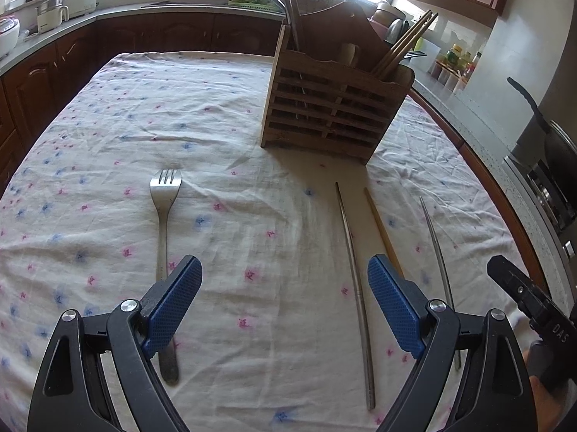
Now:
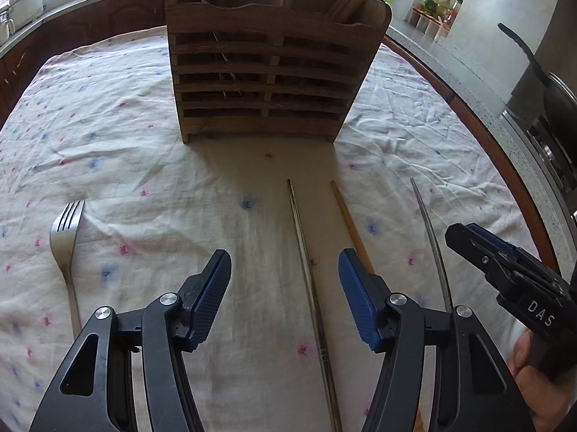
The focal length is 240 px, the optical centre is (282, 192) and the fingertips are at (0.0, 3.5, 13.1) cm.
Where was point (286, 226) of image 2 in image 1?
[334, 210]
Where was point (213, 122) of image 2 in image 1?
[287, 135]
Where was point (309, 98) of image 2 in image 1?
[355, 129]
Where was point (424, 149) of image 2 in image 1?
[432, 179]
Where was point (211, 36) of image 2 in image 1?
[299, 75]
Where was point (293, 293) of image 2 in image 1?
[339, 251]
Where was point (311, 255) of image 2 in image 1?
[351, 230]
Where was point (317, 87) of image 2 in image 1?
[361, 122]
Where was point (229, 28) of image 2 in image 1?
[315, 73]
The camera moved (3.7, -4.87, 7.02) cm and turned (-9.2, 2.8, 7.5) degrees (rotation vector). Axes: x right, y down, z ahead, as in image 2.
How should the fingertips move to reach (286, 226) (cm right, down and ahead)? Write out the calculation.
Match in image 1: (334, 210)
Lens distortion: small
Corrected for the turn = (334, 210) rotated by (9.2, -2.8, -7.5) degrees = (321, 165)
Shift in y = 165 - 226 = -61 px
Pixels from centre = 165 - 192 = -27 px
Depth = (focal length * move down - pixels from centre * move ahead) / shift = (240 * (-4.87) - (-27) * 7.02) / (-61) = (-1168.8 - (-189.54)) / (-61) = -979.26 / (-61) = 16.1 cm
Right of the camera = (x - centre x) * depth / focal length = (286 - 282) * 16.1 / 240 = 0.3 cm
Down from the camera = (y - centre y) * depth / focal length = (226 - 192) * 16.1 / 240 = 2.3 cm
From the fingertips = (right, down, depth) - fingertips = (0.3, 2.3, 16.1) - (0.0, 3.5, 13.1) = (0.3, -1.2, 3.0) cm
If I closed now, would that point be between the fingertips? no
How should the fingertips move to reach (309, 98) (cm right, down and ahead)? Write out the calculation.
Match in image 1: (355, 129)
Lens distortion: too large to triangulate
Depth ~ 17.8 cm
Right of the camera ~ 2.2 cm
Down from the camera ~ -7.4 cm
From the fingertips = (right, down, depth) - fingertips = (2.2, -7.4, 17.8) - (0.0, 3.5, 13.1) = (2.2, -10.9, 4.7) cm
If I closed now, would that point be between the fingertips? no
